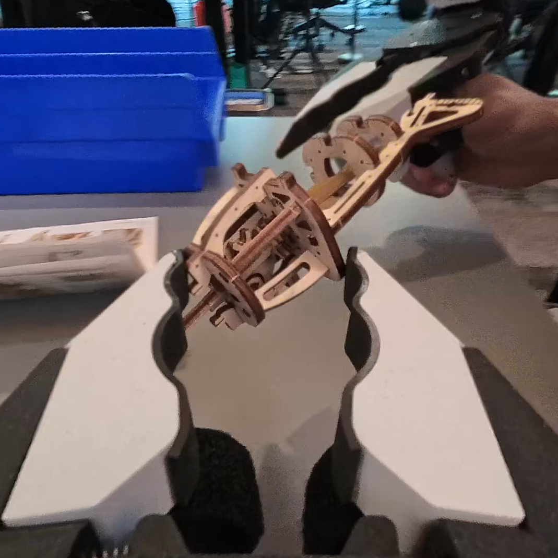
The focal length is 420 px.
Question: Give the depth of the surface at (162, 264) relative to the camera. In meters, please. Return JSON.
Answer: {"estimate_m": 0.122}

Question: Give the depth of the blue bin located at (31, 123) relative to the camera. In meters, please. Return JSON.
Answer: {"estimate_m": 0.341}

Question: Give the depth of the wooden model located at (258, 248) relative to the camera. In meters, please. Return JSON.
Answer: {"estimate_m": 0.127}

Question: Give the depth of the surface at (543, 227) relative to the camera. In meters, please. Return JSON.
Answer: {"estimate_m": 1.573}

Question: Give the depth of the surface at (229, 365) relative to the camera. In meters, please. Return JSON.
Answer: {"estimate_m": 0.233}

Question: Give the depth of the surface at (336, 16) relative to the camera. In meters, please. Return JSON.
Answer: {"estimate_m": 4.740}

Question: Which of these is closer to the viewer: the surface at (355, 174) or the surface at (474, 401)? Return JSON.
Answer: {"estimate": "surface at (474, 401)"}

